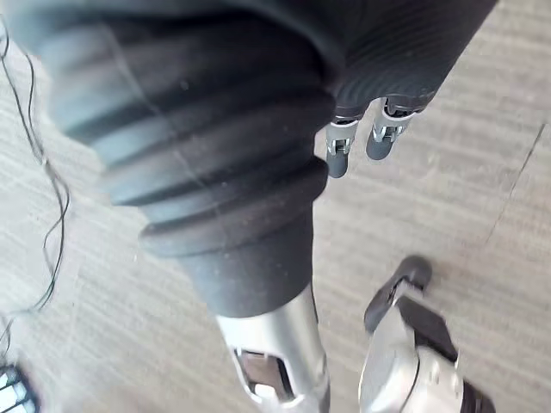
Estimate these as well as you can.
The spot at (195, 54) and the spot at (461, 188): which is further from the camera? the spot at (461, 188)
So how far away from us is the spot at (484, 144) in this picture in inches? 18.6 inches
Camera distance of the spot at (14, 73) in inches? 31.3 inches
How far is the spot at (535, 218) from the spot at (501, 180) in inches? 3.5 inches
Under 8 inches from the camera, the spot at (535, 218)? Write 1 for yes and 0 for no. 0
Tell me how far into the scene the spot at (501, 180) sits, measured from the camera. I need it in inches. 18.6 inches
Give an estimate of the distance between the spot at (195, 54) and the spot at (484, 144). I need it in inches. 23.5 inches
